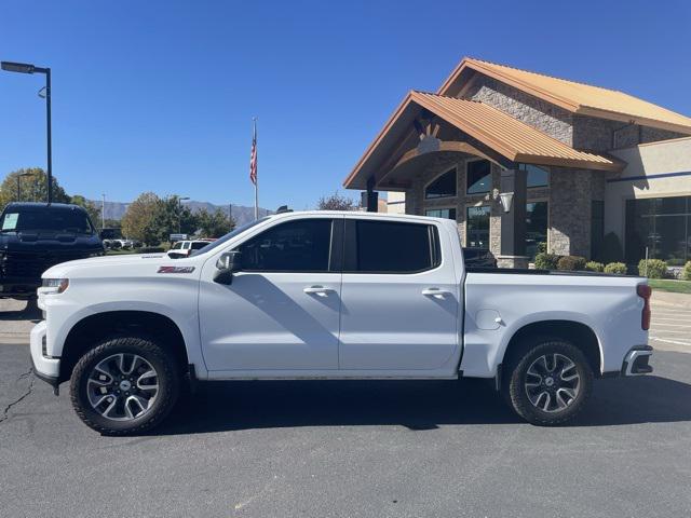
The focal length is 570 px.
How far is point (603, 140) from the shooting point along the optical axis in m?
20.9

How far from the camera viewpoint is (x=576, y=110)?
18.8 m

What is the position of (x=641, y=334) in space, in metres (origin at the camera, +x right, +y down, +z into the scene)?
(2.75, 0.70, 5.25)

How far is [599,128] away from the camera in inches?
819

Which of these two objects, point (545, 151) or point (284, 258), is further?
point (545, 151)

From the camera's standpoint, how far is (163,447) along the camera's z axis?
4.51m

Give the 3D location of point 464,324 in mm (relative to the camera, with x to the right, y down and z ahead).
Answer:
(1057, 579, 5020)

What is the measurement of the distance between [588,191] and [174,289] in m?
18.6

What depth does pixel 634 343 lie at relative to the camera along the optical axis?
5.23 metres

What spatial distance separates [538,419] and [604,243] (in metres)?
17.5

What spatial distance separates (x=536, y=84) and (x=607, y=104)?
10.2 feet

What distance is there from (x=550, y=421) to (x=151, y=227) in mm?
55711

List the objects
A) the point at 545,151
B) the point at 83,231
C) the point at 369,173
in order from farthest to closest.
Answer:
the point at 369,173, the point at 545,151, the point at 83,231

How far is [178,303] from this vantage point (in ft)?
15.4

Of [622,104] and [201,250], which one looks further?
[622,104]

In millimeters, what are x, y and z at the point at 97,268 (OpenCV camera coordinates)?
(-2050, 76, 4688)

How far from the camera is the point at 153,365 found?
4.69 m

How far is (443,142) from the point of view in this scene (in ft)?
64.1

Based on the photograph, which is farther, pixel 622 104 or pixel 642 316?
pixel 622 104

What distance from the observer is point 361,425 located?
16.7 ft

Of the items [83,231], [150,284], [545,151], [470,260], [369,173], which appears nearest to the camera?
[150,284]

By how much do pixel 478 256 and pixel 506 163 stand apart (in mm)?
7502

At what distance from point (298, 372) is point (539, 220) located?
1832cm
